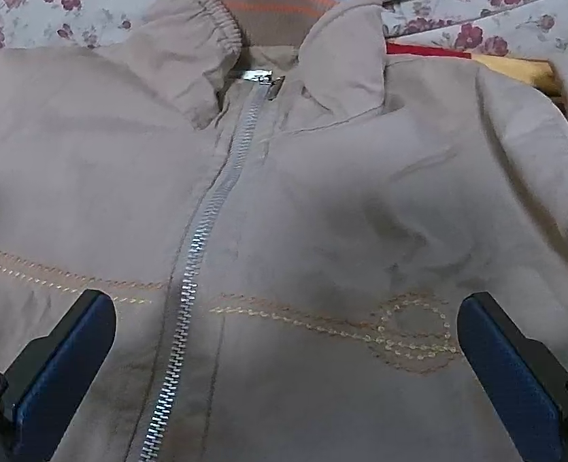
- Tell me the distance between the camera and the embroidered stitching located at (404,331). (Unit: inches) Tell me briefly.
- Estimated at 5.8 inches.
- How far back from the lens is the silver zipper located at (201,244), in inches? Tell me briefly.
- Somewhere near 6.8 inches.
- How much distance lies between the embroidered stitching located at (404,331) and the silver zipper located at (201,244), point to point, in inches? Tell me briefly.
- Just about 3.5 inches.
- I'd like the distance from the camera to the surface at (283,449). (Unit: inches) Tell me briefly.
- The depth is 4.9 inches.
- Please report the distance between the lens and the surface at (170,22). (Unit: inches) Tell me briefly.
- It's 9.4 inches away.
